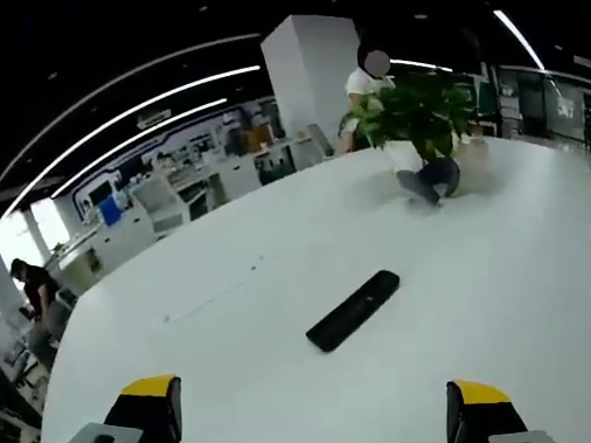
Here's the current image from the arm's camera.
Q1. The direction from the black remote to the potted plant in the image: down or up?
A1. up

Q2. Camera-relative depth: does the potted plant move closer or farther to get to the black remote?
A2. closer

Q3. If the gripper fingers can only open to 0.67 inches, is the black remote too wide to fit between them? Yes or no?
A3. yes

